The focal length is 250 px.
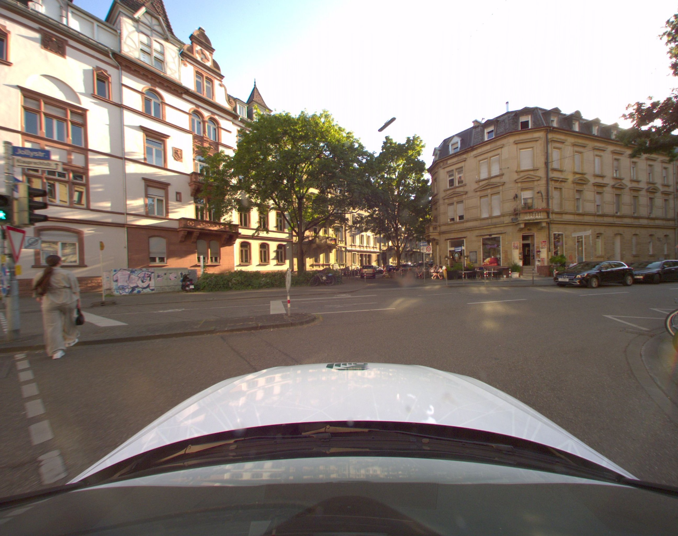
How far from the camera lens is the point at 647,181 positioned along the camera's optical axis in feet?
85.7

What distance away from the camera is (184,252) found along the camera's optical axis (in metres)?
21.9

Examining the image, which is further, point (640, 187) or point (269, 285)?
point (640, 187)

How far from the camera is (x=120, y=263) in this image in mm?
18596

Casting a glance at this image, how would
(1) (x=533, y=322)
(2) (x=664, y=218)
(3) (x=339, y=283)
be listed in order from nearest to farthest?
1. (1) (x=533, y=322)
2. (3) (x=339, y=283)
3. (2) (x=664, y=218)

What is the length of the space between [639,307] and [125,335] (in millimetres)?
14473

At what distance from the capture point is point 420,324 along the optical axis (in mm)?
6496

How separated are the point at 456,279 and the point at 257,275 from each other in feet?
58.3

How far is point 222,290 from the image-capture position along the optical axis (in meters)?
17.0

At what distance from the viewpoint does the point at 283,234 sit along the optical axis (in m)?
31.0

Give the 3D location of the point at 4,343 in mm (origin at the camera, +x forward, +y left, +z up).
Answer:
(4975, 6655, -1493)

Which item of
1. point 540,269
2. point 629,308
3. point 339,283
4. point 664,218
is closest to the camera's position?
point 629,308

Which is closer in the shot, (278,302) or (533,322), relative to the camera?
(533,322)

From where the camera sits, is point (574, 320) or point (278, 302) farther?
point (278, 302)

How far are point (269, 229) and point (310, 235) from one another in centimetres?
682

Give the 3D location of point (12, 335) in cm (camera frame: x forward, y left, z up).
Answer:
(560, 731, -149)

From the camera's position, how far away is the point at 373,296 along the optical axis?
502 inches

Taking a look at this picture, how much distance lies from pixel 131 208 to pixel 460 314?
2325 centimetres

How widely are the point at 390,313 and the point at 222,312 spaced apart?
18.8ft

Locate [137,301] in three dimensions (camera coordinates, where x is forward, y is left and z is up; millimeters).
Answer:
(13225, 10733, -1792)

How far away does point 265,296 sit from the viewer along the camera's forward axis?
46.6 ft

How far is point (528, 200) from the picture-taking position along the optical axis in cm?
2192

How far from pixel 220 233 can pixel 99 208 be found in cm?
807
